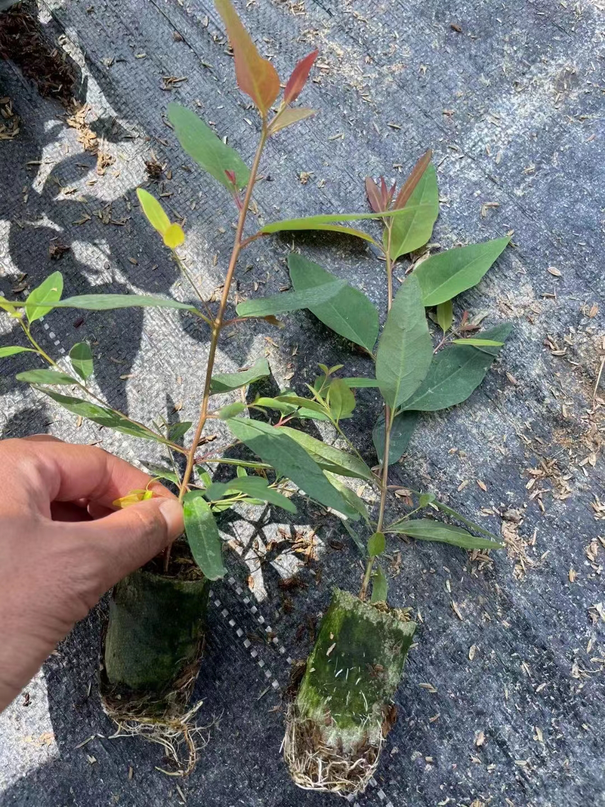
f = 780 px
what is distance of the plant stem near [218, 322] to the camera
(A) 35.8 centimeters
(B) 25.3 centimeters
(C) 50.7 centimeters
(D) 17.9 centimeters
A
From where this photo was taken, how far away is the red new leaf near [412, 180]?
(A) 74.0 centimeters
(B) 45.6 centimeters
B
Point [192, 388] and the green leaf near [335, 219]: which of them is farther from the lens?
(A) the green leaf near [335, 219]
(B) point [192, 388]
B
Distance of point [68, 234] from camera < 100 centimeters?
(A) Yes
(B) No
A
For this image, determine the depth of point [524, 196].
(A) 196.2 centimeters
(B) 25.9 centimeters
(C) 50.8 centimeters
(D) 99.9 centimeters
C
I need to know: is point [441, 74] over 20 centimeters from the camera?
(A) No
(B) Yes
B
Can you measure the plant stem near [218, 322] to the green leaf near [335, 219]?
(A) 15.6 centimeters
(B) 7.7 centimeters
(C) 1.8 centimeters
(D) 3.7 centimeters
B
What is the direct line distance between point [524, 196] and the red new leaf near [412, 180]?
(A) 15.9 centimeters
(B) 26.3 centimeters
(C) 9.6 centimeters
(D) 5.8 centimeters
C
